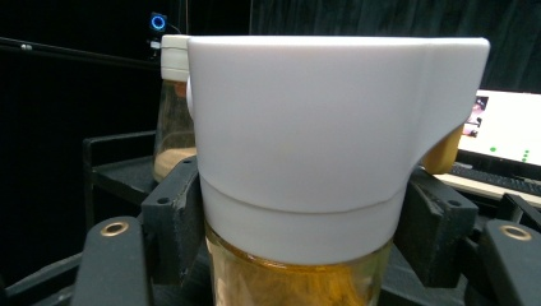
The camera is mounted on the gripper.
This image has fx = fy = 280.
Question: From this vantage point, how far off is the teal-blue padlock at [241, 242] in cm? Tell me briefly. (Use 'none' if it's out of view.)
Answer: none

Question: Give a pixel on a jar, and its distance along the optical axis in cm. (Use 'none' if it's out of view.)
Answer: [300, 158], 5.7 centimetres

